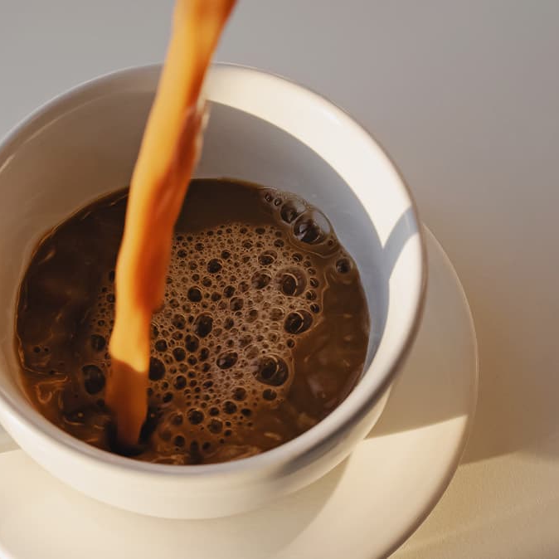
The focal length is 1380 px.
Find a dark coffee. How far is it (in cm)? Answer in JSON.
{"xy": [206, 328], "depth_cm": 30.8}
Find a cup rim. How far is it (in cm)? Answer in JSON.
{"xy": [88, 452], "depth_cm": 24.3}
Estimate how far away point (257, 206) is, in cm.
32.2
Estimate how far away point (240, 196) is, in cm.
32.2
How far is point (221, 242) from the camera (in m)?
0.32
